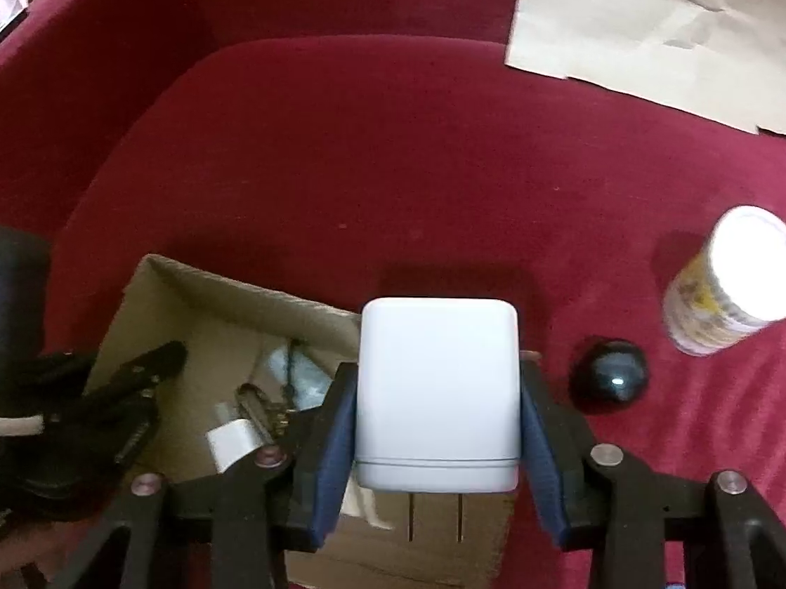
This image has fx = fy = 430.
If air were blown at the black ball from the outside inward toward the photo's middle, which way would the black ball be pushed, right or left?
left
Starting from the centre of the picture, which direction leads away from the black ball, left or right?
left
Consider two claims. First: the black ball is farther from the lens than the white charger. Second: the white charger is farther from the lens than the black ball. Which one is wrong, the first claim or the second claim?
the second claim
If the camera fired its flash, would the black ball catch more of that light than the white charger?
no
